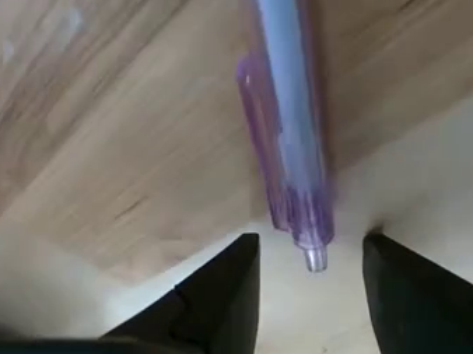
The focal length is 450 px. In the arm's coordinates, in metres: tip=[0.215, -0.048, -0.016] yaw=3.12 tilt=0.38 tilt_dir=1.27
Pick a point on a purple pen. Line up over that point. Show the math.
Purple pen: at (276, 72)
Going straight down, the gripper lands at: (316, 255)
Gap right in the image ≈ -0.008 m
Gap up in the image ≈ 0.053 m
Image right, in the arm's axes = (cos(yaw), sin(yaw)) = (cos(3.12), sin(3.12)) = (-1.000, 0.022)
Image up, in the arm's axes = (-sin(yaw), cos(yaw)) = (-0.022, -1.000)
Move = gap right · image right + gap up · image up = -0.008 · (-1.000, 0.022) + 0.053 · (-0.022, -1.000) = (0.007, -0.053) m
Goal = tip + move = (0.215, -0.048) + (0.007, -0.053) = (0.222, -0.101) m
Length of the move = √(0.007² + (-0.053)²) = 0.053 m
Lined up before moving (within 0.02 m)? 0.053 ≥ 0.02, so no
